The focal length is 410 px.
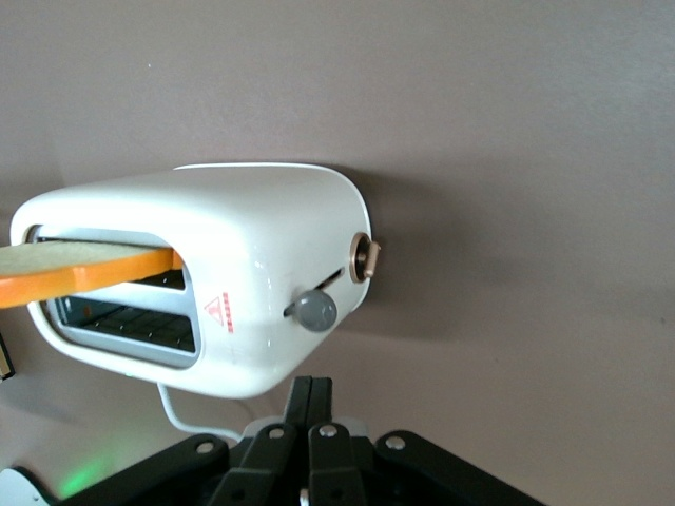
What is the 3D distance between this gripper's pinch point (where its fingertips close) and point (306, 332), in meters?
0.093

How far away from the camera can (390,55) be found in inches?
11.94

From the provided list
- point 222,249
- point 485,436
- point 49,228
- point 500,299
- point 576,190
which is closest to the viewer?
point 222,249

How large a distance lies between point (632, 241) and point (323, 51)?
0.267 meters

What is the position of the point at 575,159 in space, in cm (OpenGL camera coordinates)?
(15.9, 6.5, -27.6)

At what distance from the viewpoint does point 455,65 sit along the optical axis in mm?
288

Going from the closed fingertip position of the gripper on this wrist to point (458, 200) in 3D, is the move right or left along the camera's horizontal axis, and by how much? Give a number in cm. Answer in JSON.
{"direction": "right", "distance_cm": 9.9}

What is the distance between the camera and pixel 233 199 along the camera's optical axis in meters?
0.228

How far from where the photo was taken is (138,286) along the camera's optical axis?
9.87 inches

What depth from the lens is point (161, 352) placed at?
259 millimetres

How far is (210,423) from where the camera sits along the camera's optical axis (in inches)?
20.09

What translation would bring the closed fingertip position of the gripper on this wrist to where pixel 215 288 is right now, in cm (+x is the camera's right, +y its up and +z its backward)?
(-5.8, 3.5, -6.2)

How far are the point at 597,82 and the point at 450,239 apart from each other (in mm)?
142

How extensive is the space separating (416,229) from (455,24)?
151mm

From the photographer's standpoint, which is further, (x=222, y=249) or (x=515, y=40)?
(x=515, y=40)

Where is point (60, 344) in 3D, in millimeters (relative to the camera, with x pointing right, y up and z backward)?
(-205, -66, -293)

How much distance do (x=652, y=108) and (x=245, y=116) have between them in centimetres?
30.6

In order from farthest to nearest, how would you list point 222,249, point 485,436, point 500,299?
point 485,436, point 500,299, point 222,249

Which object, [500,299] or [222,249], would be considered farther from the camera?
[500,299]

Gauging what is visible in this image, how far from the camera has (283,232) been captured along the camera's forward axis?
230 mm

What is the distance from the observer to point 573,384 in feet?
1.044

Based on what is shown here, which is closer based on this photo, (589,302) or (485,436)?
(589,302)

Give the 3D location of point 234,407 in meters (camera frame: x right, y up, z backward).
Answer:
(-0.129, -0.184, -0.484)

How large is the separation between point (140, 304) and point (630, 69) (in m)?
0.340

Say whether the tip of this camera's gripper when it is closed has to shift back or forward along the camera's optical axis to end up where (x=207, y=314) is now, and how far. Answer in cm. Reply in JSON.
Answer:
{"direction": "forward", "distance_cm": 7.2}

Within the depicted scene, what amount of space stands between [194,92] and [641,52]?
35.0 cm

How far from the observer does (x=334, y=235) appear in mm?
281
